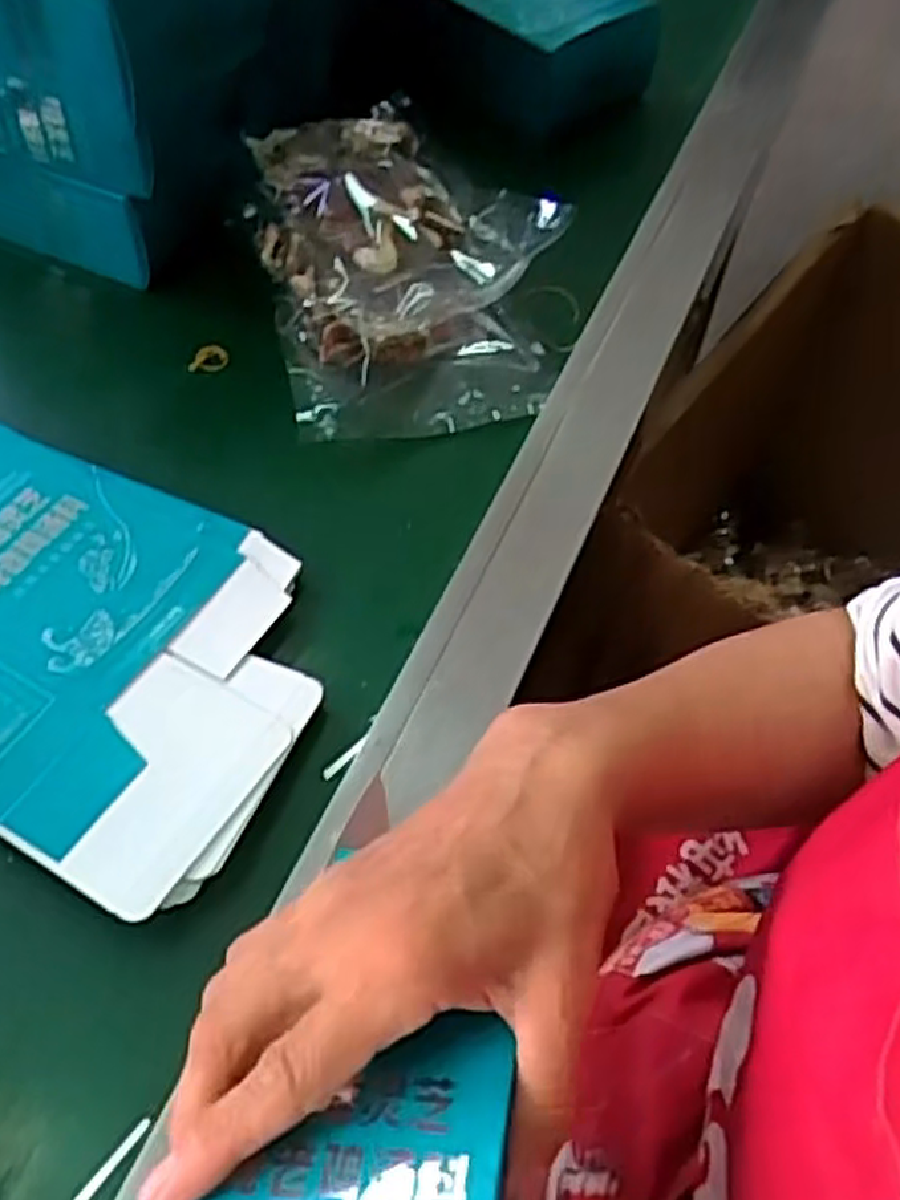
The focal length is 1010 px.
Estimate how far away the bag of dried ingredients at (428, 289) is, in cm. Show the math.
Edge pixels: (398, 95), (398, 440)
Physical size ≈ 24.3 cm
Apparent size = 440 - 95 = 345 px
Depth = focal length · physical size / apparent size = 1010 · 24.3 / 345 = 71.1 cm
